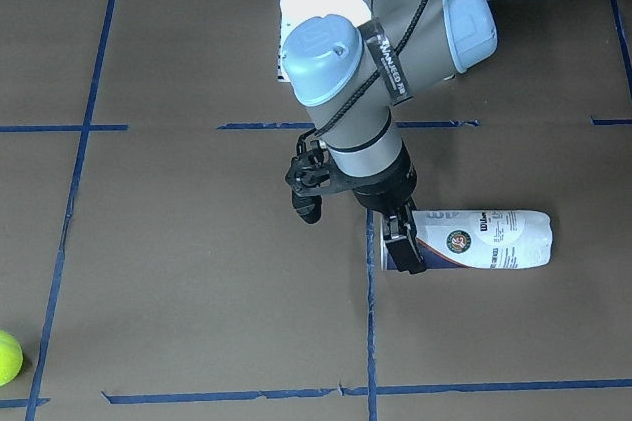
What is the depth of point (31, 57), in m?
1.015
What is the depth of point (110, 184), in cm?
93.1
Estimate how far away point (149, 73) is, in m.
1.013
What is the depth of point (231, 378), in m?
0.835
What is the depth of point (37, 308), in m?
0.853
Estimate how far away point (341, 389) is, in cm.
83.3
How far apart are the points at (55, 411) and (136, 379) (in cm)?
9.7
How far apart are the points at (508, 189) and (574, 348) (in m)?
0.244
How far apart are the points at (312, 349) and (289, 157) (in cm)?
28.9
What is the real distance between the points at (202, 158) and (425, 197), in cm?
31.5
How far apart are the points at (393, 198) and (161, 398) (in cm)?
36.3
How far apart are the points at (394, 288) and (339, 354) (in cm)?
11.2
